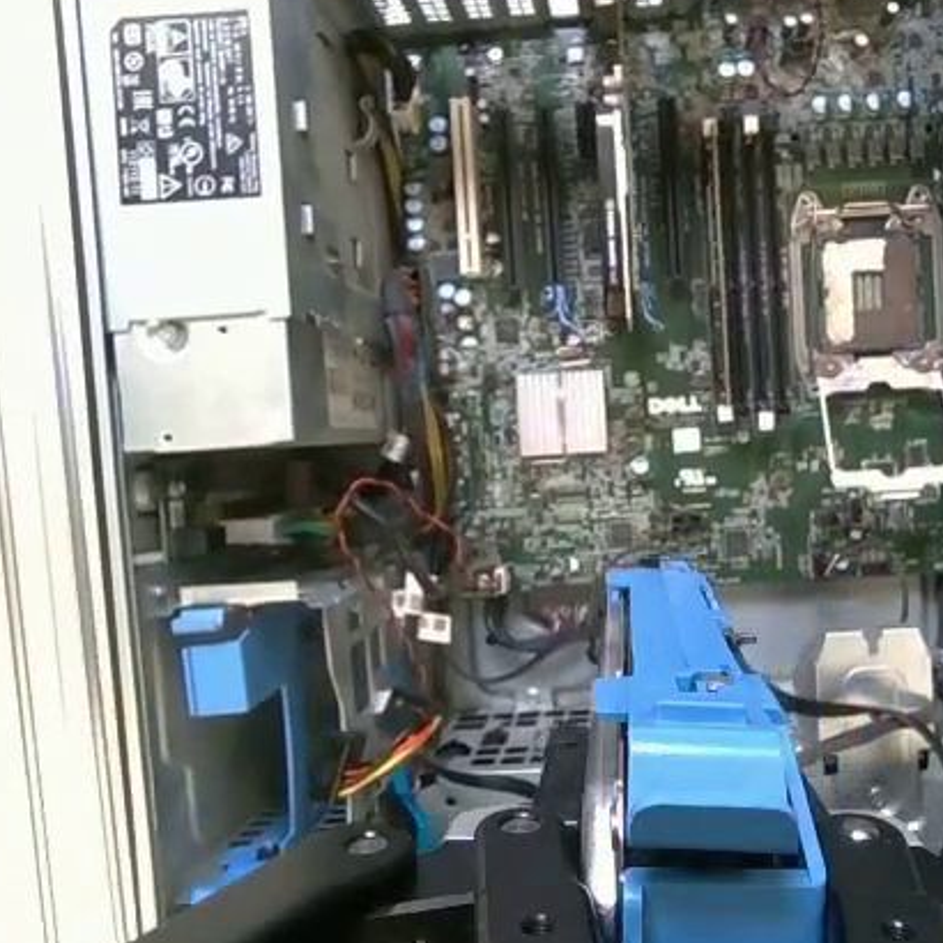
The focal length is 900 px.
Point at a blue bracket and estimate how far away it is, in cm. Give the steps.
Location: (725, 865)
Endpoints: (627, 793), (800, 775)
Size in pixels = √((800 - 627)² + (793 - 775)²) = 174 px
Real size ≈ 1.8 cm
Depth = focal length × real size / size in pixels = 900 × 1.8 / 174 = 9.3 cm
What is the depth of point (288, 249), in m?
0.317
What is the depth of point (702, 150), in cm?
44.5
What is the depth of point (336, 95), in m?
0.383
